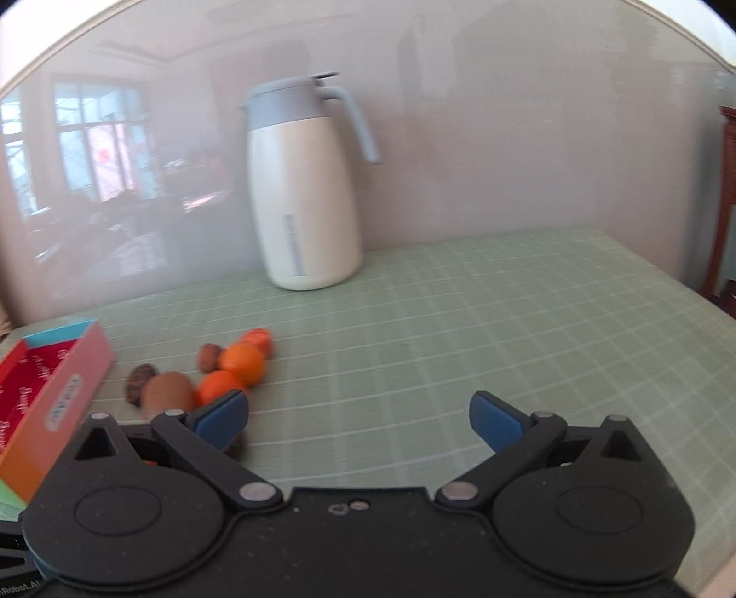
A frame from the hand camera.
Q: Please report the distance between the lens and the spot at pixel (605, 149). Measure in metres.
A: 0.481 metres
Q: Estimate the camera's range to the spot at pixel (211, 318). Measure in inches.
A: 16.0 inches
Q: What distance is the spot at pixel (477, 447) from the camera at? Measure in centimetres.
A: 20.2 centimetres
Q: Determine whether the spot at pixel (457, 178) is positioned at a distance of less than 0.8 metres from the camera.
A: yes
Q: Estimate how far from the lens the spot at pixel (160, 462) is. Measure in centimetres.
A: 7.4 centimetres
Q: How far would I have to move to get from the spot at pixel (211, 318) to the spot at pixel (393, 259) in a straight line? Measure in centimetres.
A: 26.1 centimetres
